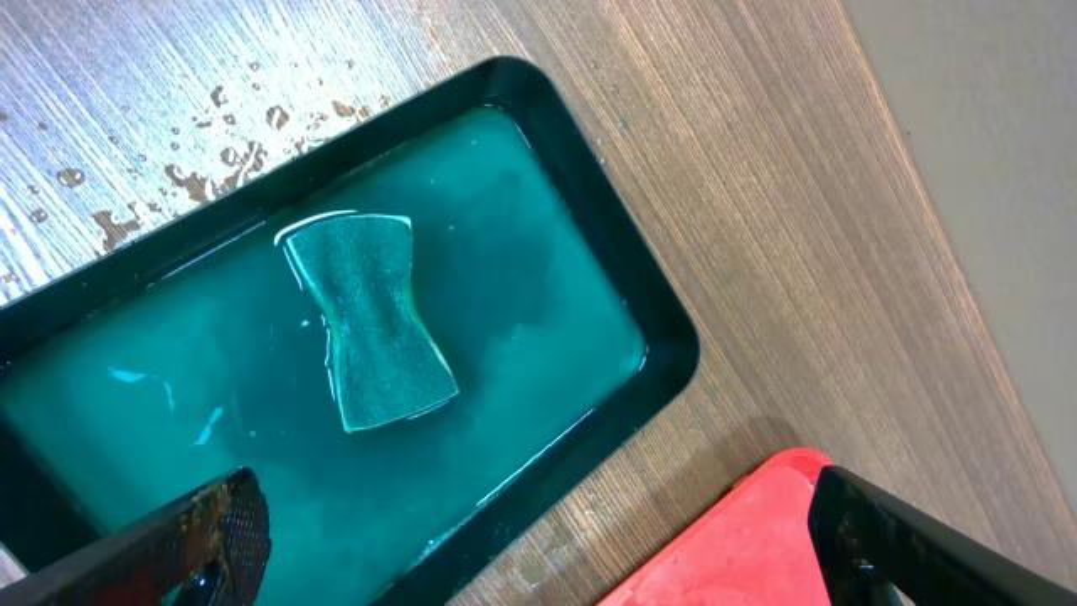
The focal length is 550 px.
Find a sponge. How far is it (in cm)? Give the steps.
Position in the image: (371, 322)
Edges: (338, 214), (396, 419)
Size in pixels = √((396 − 338)² + (419 − 214)²) = 213 px
Actual size ≈ 9.1 cm
Distance from the camera = focal length × actual size / size in pixels = 550 × 9.1 / 213 = 23.5 cm
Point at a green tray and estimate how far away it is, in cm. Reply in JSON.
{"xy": [539, 287], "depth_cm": 29.4}
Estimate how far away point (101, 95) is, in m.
0.228
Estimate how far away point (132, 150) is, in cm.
23.1
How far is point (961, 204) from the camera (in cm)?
41.3
